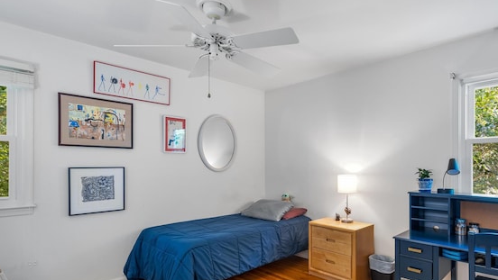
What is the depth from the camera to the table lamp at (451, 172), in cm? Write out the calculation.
Edge pixels: (456, 158), (444, 193)
Physical size across the line of sight ≈ 33.4 cm
Size in pixels = √((456 - 444)² + (193 - 158)²) = 37 px
Focal length ≈ 280 px
Distance from the camera = focal length · physical size / size in pixels = 280 · 33.4 / 37 = 252.8 cm
